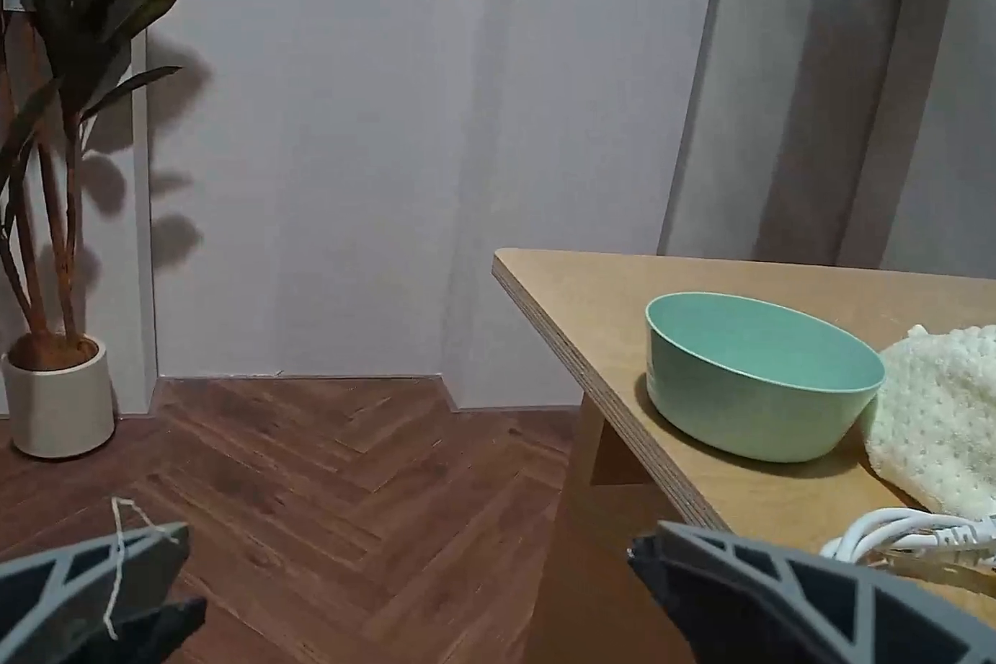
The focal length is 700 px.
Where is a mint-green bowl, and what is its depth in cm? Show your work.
Pixel: (753, 378)
Endpoints: (647, 345), (860, 412)
Apparent size = sqrt((860 - 647)**2 + (412 - 345)**2) = 223 px
Real size ~ 10.2 cm
Depth = focal length * real size / apparent size = 700 * 10.2 / 223 = 32.0 cm
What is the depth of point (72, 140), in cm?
136.8
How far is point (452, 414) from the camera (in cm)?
182.8
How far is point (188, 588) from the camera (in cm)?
117.2
